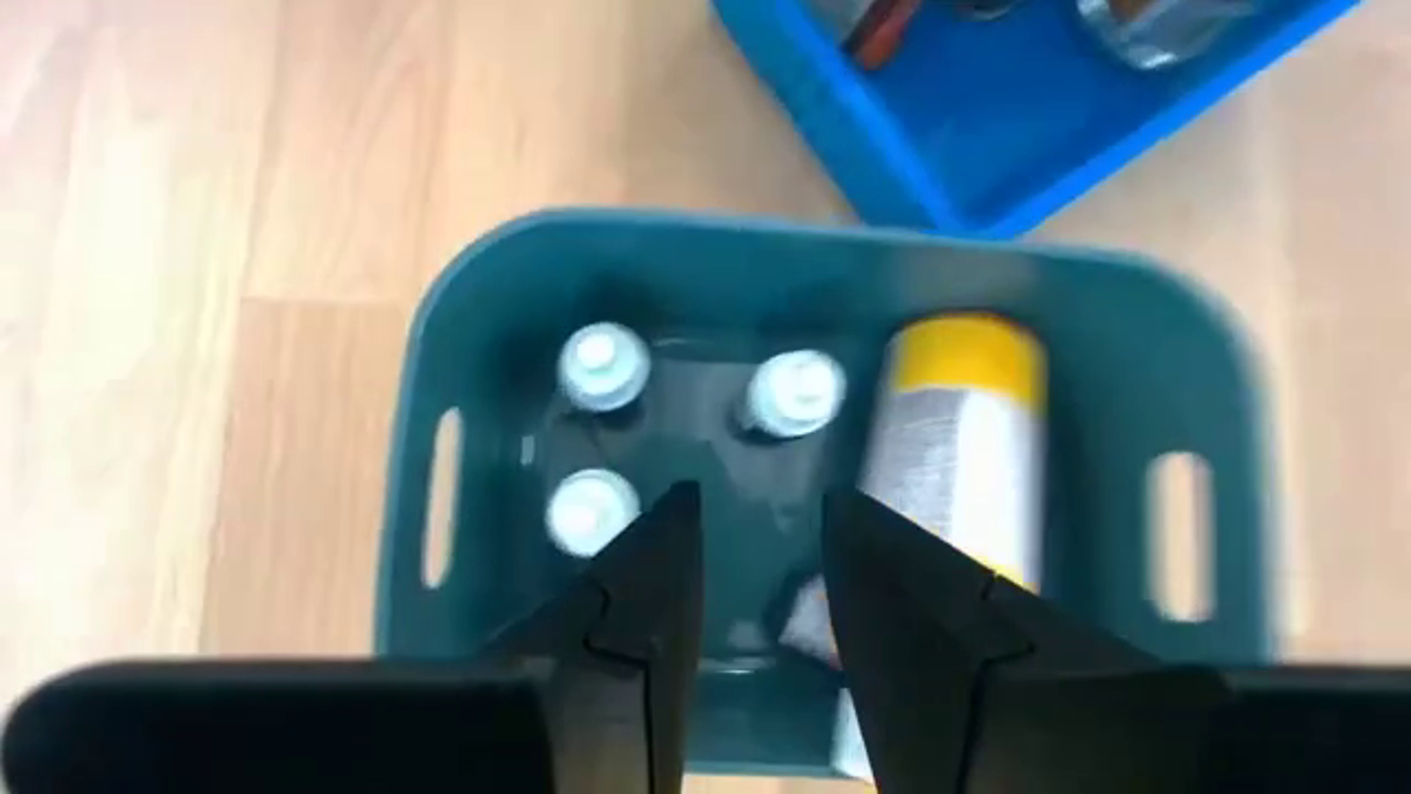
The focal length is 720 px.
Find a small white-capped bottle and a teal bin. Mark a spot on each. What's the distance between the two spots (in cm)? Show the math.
Small white-capped bottle: pixel (605, 360), depth ~ 14.0 cm
Teal bin: pixel (737, 290), depth ~ 15.3 cm
Difference in the image plane ~ 3.1 cm
Depth difference = 15.3 - 14.0 = 1.3 cm
Total distance = sqrt(difference in the image plane**2 + depth difference**2) = sqrt(3.1**2 + 1.3**2) = 3.4 cm
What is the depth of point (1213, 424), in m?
0.139
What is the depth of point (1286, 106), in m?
0.206
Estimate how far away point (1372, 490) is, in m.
0.193
